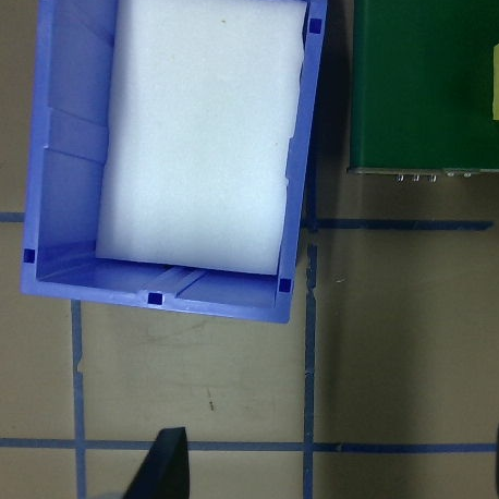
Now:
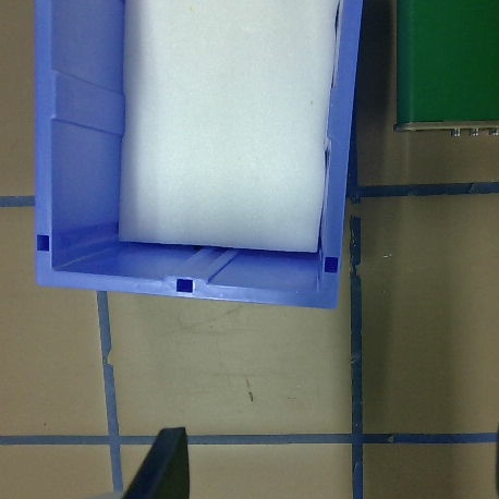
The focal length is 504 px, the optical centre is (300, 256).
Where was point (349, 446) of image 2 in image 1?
[300, 454]
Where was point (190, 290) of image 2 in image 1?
[159, 302]
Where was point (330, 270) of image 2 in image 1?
[284, 290]
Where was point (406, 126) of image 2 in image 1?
[357, 170]
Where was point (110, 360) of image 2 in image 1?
[80, 367]
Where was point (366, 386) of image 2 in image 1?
[317, 399]
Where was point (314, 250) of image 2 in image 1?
[273, 272]
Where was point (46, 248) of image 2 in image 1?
[31, 261]
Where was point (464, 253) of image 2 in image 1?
[408, 281]
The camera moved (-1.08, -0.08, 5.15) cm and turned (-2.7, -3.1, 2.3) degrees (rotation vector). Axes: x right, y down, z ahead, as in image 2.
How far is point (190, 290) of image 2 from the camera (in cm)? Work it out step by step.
In image 1: (159, 302)
Lens distortion: small
With the camera's turn undone = (159, 302) rotated by (2.7, 3.1, -2.3) degrees = (190, 283)
Parallax in y = 283 - 290 = -7 px, too small to triangulate
Depth ~ 33.1 cm
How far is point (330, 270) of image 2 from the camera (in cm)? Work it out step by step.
In image 1: (284, 290)
Lens distortion: small
With the camera's turn undone = (284, 290) rotated by (2.7, 3.1, -2.3) degrees = (312, 266)
Parallax in x = 312 - 330 = -18 px
Pixels from centre = 312 - 300 = 12 px
Depth = (focal length * move right - pixels from centre * move ahead) / parallax = (504 * (-1.08) - 12 * 5.15) / (-18) = (-544.32 - 61.8) / (-18) = -606.12 / (-18) = 33.7 cm
